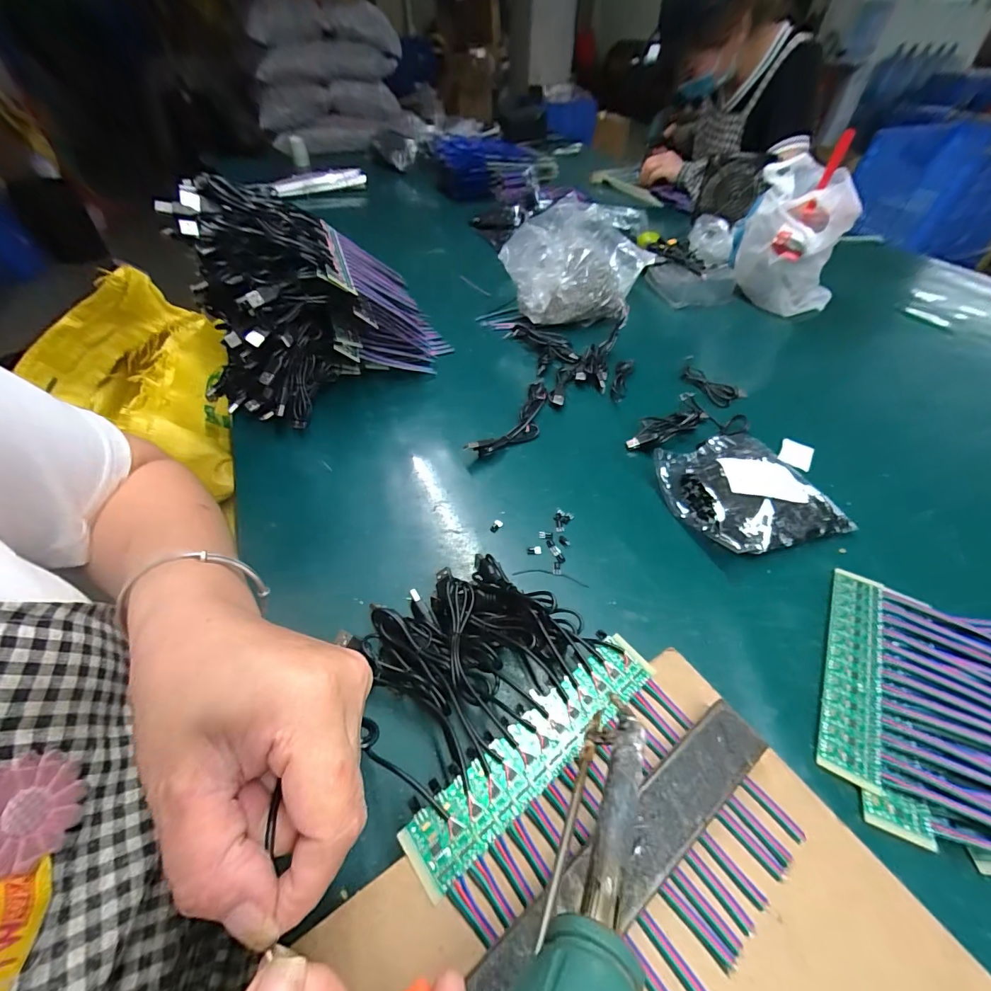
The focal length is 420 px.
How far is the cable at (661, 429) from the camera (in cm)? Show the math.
Edges: (625, 447), (705, 413)
Real span ≈ 9.7 cm
Span in the image = sqrt((705 - 625)^2 + (447 - 413)^2) = 87 px
Distance = focal length * real span / span in the image = 420 * 9.7 / 87 = 46.8 cm
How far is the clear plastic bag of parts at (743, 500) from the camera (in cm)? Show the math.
Edges: (664, 503), (835, 504)
Real span ≈ 16.5 cm
Span in the image = sqrt((835 - 664)^2 + (504 - 503)^2) = 171 px
Distance = focal length * real span / span in the image = 420 * 16.5 / 171 = 40.5 cm
